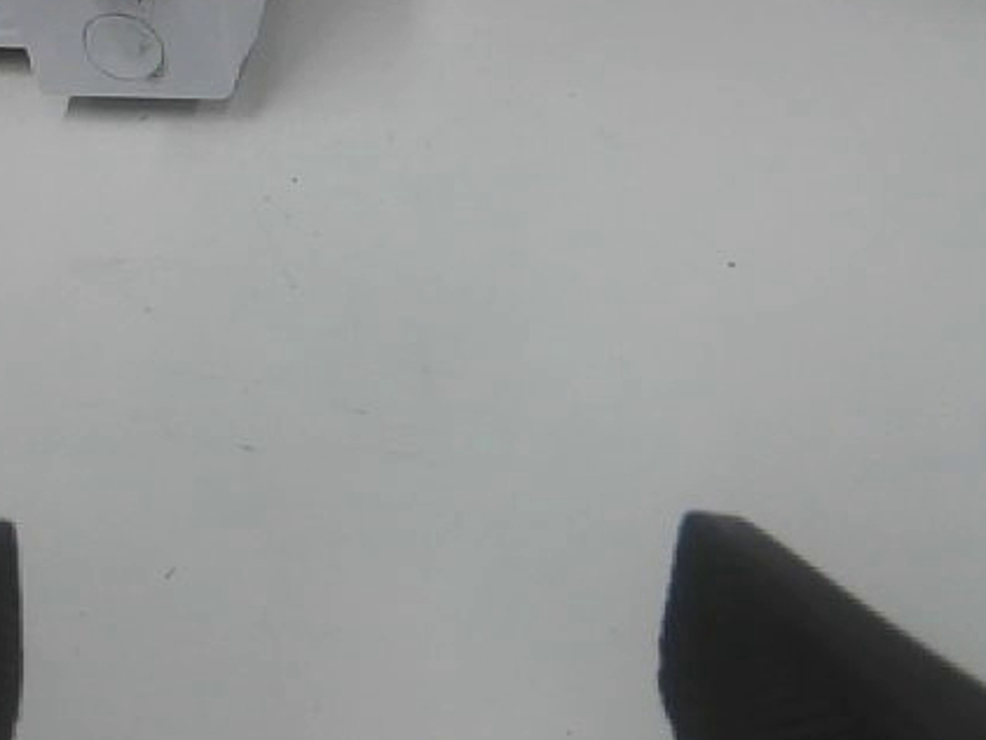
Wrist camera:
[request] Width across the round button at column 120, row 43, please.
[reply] About 0.035 metres, judging by the image.
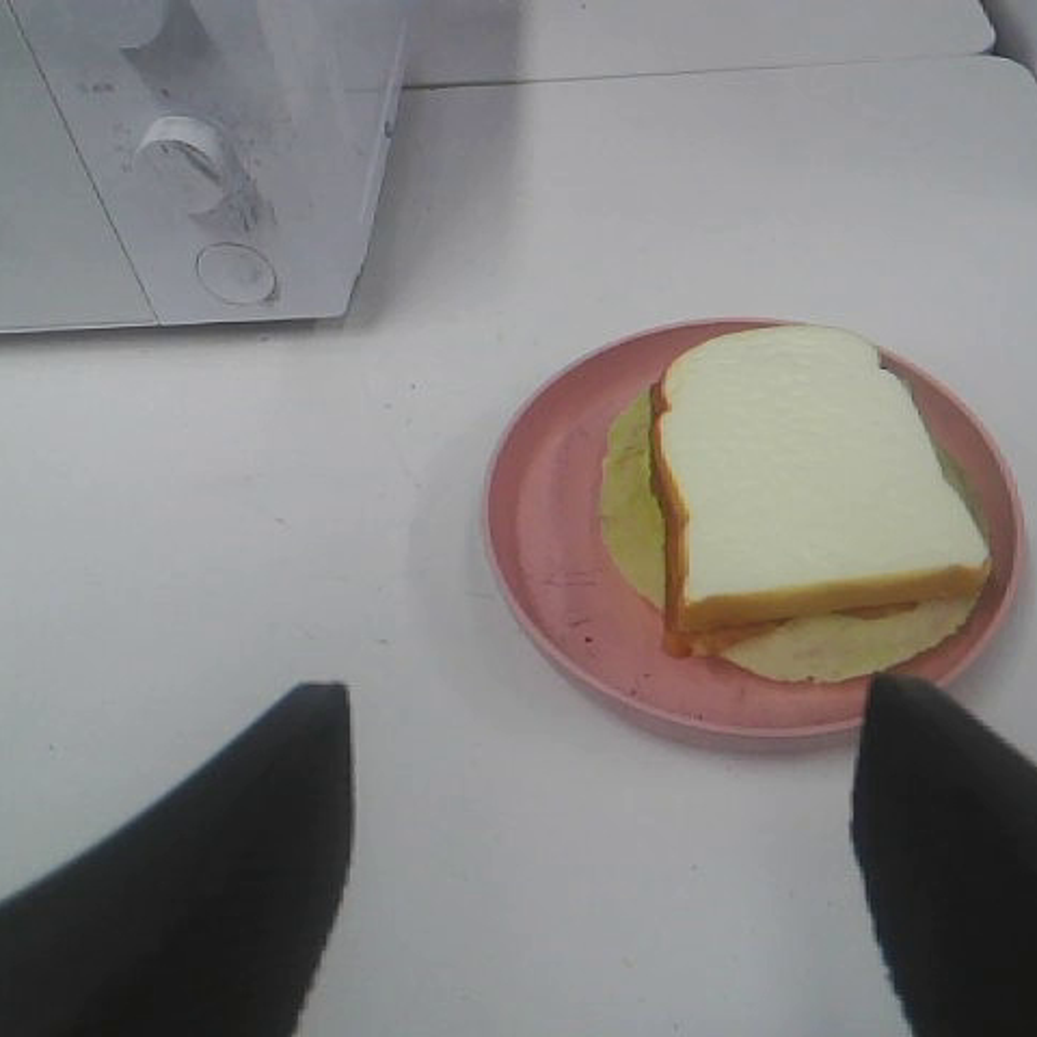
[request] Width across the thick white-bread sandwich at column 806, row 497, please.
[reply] About 0.107 metres, judging by the image.
